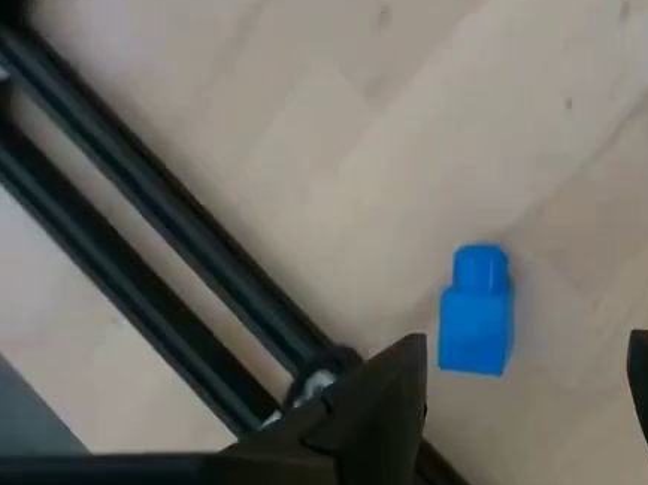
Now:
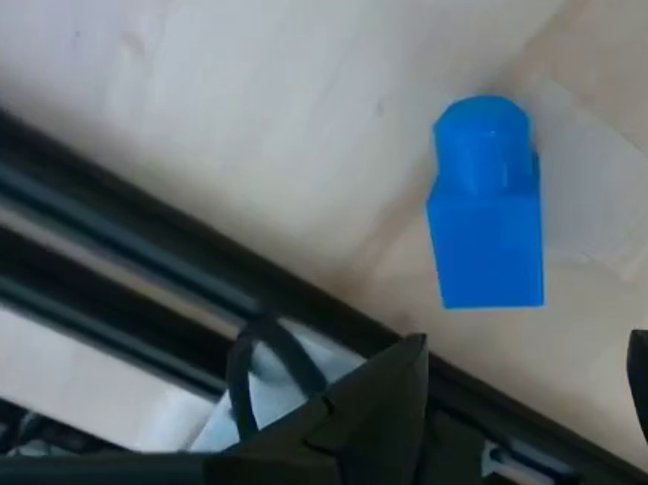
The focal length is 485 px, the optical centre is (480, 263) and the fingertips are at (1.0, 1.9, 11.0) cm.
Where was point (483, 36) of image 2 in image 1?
[489, 211]
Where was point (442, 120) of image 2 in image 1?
[458, 252]
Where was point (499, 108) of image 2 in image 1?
[492, 249]
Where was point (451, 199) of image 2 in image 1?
[457, 295]
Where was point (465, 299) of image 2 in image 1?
[451, 359]
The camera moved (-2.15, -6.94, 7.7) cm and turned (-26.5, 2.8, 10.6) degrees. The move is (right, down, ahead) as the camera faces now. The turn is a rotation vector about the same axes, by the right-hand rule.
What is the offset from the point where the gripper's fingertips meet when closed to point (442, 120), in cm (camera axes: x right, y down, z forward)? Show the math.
Match in image 1: (458, 252)
Lens distortion: small
Without the rotation = (458, 252) rotated by (26.5, -2.8, -10.6) degrees = (405, 16)
Shift in y = 16 - 120 = -104 px
Pixels from centre = 16 - 263 = -247 px
Depth = (focal length · move down - pixels from centre · move ahead) / shift = (485 · (-6.94) - (-247) · 7.7) / (-104) = (-3365.9 - (-1901.9)) / (-104) = -1464 / (-104) = 14.1 cm
Right of the camera = (x - centre x) · depth / focal length = (442 - 480) · 14.1 / 485 = -1.1 cm
Down from the camera = (y - centre y) · depth / focal length = (120 - 263) · 14.1 / 485 = -4.2 cm
Offset = (right, down, depth) - fingertips = (-1.1, -4.2, 14.1) - (1.0, 1.9, 11.0) = (-2.1, -6.1, 3.1) cm
If I closed now, would that point be between the fingertips? no
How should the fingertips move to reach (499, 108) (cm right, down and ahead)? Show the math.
Match in image 1: (492, 249)
Lens distortion: small
Without the rotation = (492, 249) rotated by (26.5, -2.8, -10.6) degrees = (442, 5)
Shift in y = 5 - 108 = -103 px
Pixels from centre = 5 - 263 = -258 px
Depth = (focal length · move down - pixels from centre · move ahead) / shift = (485 · (-6.94) - (-258) · 7.7) / (-103) = (-3365.9 - (-1986.6)) / (-103) = -1379.3 / (-103) = 13.4 cm
Right of the camera = (x - centre x) · depth / focal length = (499 - 480) · 13.4 / 485 = 0.5 cm
Down from the camera = (y - centre y) · depth / focal length = (108 - 263) · 13.4 / 485 = -4.3 cm
Offset = (right, down, depth) - fingertips = (0.5, -4.3, 13.4) - (1.0, 1.9, 11.0) = (-0.5, -6.2, 2.4) cm
If I closed now, would that point be between the fingertips? no
